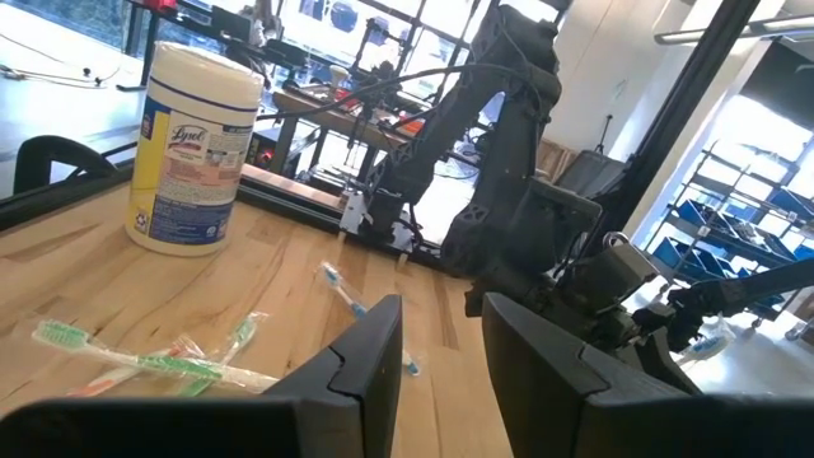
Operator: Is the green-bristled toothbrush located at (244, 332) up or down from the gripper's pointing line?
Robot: down
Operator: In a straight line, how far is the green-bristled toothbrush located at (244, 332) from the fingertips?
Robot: 0.335 meters
